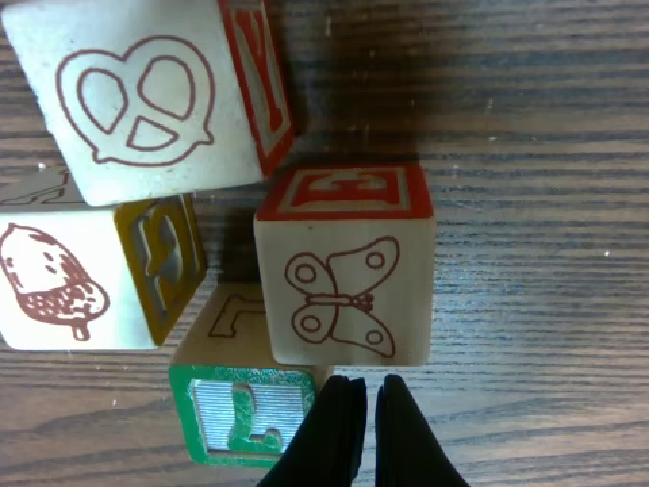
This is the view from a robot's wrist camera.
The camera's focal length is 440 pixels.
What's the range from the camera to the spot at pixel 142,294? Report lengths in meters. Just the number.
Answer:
0.082
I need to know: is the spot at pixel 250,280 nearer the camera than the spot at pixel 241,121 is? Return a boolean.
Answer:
false
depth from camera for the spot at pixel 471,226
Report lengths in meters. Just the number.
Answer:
0.099
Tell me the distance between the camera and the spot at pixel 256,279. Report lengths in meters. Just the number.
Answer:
0.112
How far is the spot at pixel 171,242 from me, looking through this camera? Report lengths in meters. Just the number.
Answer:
0.094
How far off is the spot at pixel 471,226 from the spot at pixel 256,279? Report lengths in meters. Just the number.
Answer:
0.054
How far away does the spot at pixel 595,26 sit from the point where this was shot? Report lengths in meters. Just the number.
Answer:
0.078
